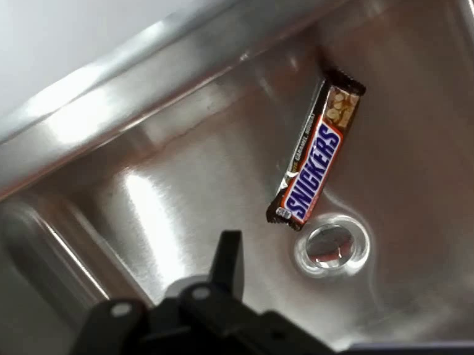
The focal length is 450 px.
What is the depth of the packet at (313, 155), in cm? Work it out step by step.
True size: about 12.4 cm
Opposite edges: (287, 225), (345, 75)
Size in pixels = sqrt((345 - 287)^2 + (225 - 75)^2) = 161 px
Depth = focal length * true size / size in pixels = 450 * 12.4 / 161 = 34.7 cm
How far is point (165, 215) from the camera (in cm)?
37.3
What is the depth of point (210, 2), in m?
0.22
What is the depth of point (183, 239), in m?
0.38
